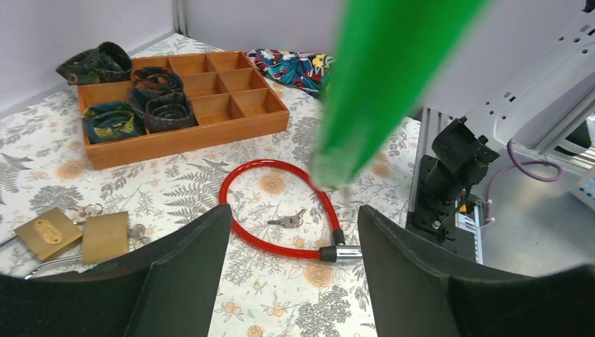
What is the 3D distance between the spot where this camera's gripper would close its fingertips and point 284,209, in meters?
0.342

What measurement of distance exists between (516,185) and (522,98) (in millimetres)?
302

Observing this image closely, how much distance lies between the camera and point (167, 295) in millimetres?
77

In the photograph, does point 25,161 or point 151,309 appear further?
point 25,161

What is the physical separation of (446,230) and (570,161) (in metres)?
0.492

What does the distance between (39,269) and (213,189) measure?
23.4 cm

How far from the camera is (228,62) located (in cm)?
72.7

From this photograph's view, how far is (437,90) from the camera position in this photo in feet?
2.493

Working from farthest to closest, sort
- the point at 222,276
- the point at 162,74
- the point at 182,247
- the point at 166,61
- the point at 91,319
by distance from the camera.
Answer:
the point at 166,61
the point at 162,74
the point at 222,276
the point at 182,247
the point at 91,319

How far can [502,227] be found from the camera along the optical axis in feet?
1.784

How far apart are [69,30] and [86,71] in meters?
0.146

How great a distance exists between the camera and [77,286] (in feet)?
0.150

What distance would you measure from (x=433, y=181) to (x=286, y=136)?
0.291 m

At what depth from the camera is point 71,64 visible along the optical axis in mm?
577

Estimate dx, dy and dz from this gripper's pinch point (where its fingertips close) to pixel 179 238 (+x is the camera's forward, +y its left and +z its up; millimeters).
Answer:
(-51, 37, -3)

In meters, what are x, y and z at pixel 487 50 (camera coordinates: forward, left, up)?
(0.667, -0.421, 0.272)

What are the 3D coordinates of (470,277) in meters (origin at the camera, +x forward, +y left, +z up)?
(0.062, -0.036, -0.022)

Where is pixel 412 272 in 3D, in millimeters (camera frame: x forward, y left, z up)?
(78, -30, -26)

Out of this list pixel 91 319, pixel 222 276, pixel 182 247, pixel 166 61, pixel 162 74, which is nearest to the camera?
pixel 91 319

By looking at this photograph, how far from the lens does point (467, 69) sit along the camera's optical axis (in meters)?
0.704

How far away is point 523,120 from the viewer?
1.382 ft

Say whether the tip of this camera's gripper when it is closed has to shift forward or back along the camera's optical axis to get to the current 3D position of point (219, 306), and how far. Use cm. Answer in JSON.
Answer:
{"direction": "forward", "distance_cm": 21.9}

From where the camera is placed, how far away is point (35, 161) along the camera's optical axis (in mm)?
465

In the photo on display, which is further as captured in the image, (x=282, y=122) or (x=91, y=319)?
(x=282, y=122)

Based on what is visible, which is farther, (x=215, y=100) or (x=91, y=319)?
(x=215, y=100)

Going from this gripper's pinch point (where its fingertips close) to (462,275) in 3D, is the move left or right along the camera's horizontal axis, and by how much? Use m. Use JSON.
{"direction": "right", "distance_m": 0.038}

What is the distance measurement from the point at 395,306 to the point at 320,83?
691 millimetres
